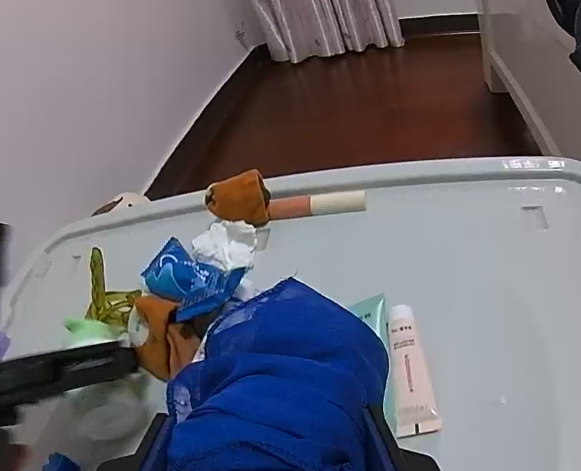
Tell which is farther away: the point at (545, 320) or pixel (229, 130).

pixel (229, 130)

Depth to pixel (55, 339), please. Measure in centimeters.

approx. 35.2 cm

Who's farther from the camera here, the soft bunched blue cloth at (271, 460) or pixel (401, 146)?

pixel (401, 146)

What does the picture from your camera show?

A bunched blue cloth is in front of me on a white surface, with a pink tube, a crumpled blue wrapper, brown cloth and other small items around it, and a dark reddish-brown floor beyond.

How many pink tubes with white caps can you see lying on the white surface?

There is one.

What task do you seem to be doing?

Picking up or moving a blue cloth.

